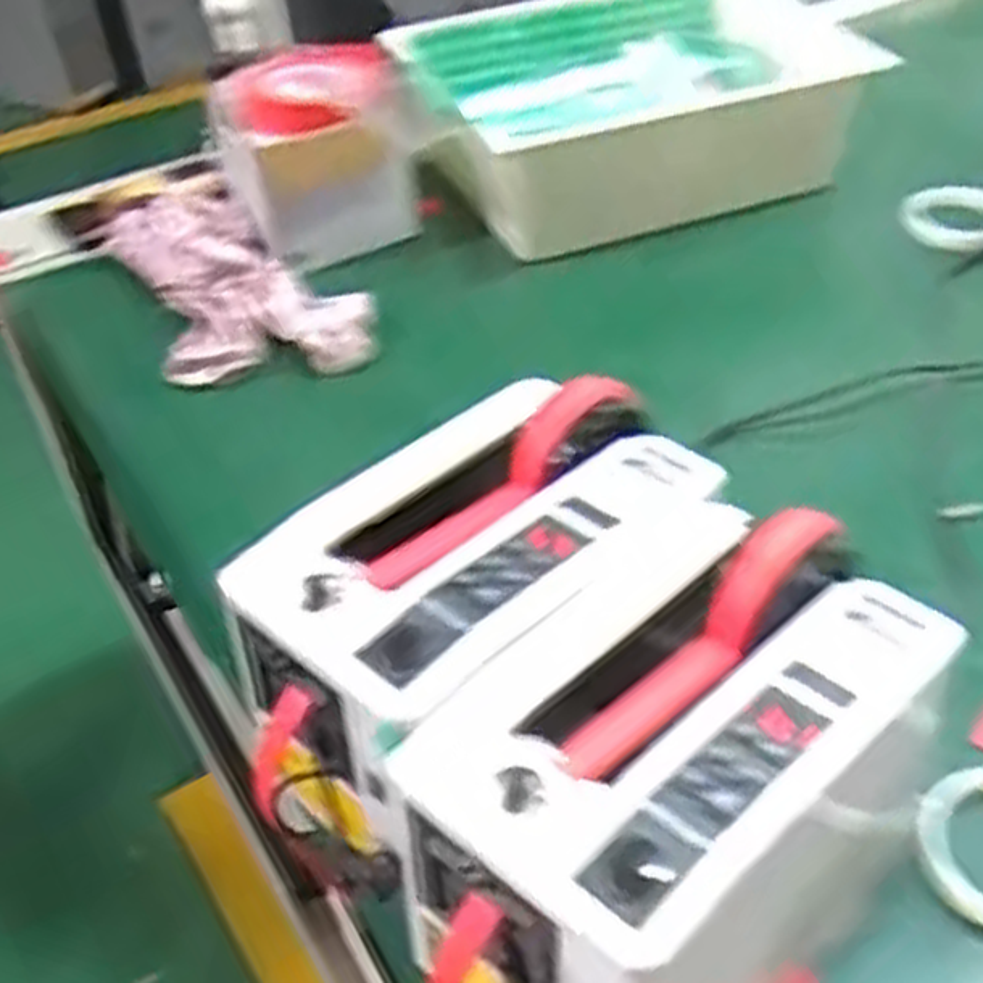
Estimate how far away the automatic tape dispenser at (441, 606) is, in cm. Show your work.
Edges: (628, 386), (267, 822)
Real size ~ 27.7 cm
Size in pixels = sqrt((628 - 267)**2 + (822 - 386)**2) = 566 px
Focal length ~ 1260 px
Depth = focal length * real size / size in pixels = 1260 * 27.7 / 566 = 61.7 cm
